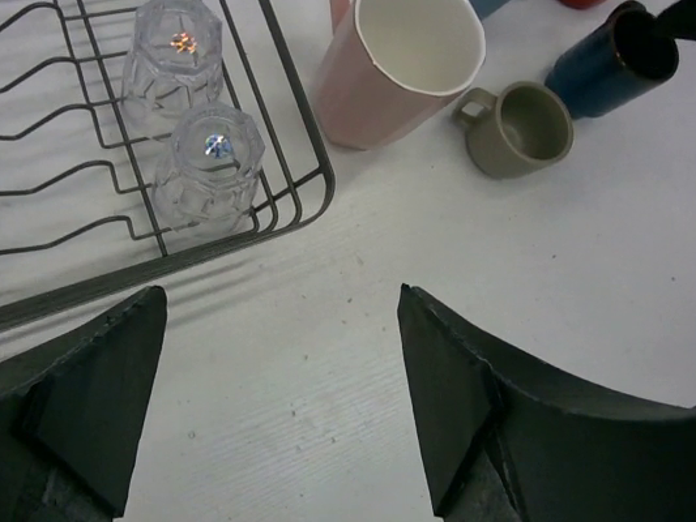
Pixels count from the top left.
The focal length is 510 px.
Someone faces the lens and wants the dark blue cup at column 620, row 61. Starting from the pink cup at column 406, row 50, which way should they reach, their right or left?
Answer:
left
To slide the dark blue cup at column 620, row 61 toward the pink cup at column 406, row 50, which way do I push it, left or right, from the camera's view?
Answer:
left
